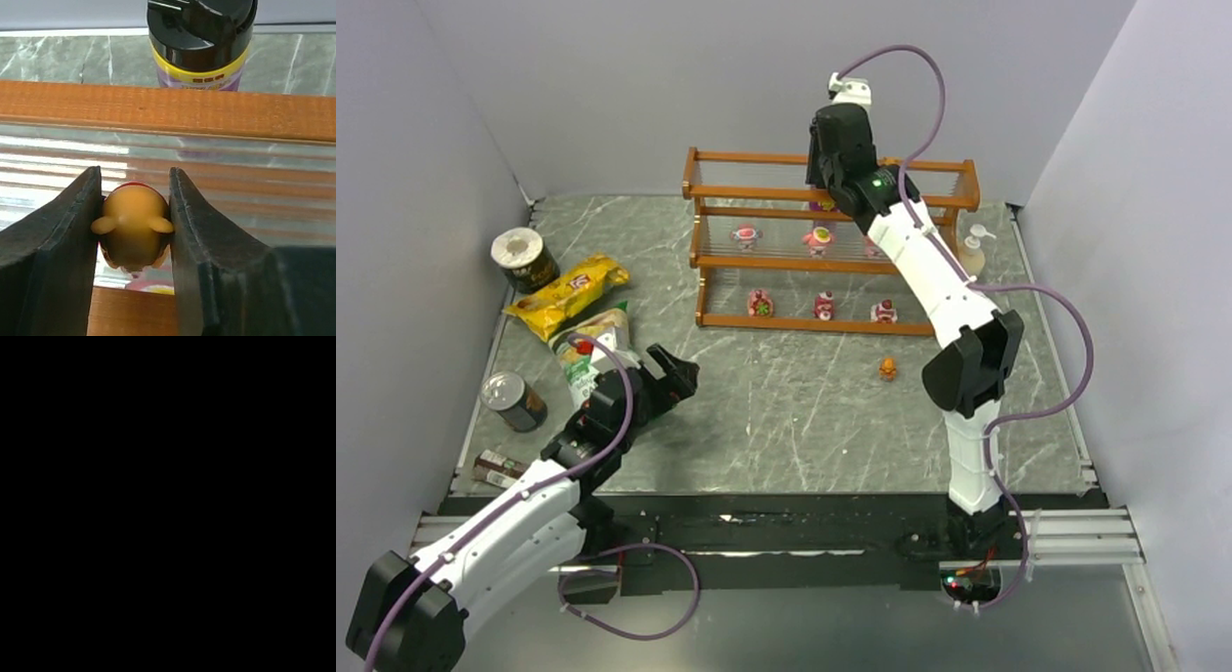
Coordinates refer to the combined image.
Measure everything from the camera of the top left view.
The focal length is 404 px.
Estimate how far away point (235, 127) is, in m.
0.169
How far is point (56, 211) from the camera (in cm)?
10.0
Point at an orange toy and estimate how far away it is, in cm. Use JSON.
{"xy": [133, 233], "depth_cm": 11.9}
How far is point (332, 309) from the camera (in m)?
0.031
